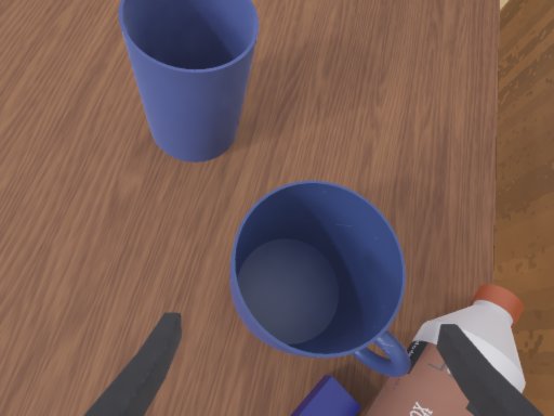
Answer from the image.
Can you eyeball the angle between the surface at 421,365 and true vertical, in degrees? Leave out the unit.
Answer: 27
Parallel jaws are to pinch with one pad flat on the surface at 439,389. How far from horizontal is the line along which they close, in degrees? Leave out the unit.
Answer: 55
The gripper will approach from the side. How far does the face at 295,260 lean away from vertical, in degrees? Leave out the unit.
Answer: 90
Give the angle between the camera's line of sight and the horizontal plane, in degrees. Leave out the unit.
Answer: 67
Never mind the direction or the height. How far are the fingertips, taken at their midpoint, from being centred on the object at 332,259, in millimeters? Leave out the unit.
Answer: 46
